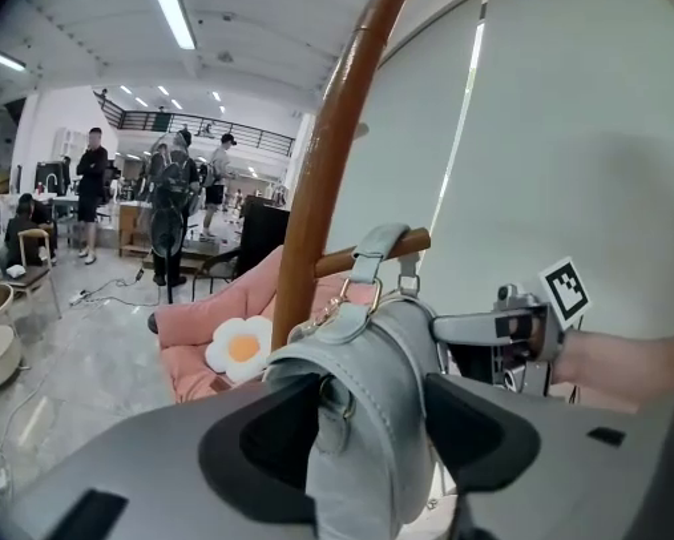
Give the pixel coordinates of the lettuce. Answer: The camera can't see the lettuce from here.
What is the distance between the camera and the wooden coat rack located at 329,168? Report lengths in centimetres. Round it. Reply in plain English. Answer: The depth is 14 centimeters.
